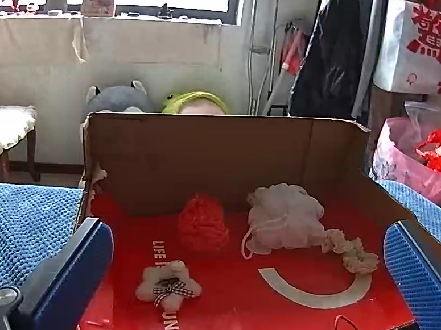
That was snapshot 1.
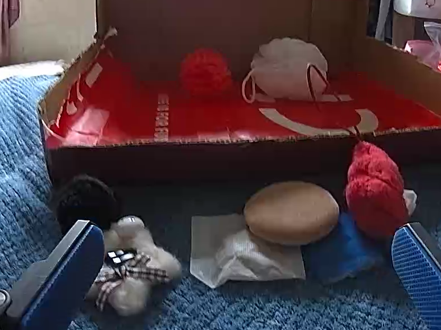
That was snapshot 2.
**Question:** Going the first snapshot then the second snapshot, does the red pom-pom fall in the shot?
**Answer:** no

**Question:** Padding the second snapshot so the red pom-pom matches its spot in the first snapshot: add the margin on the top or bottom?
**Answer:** top

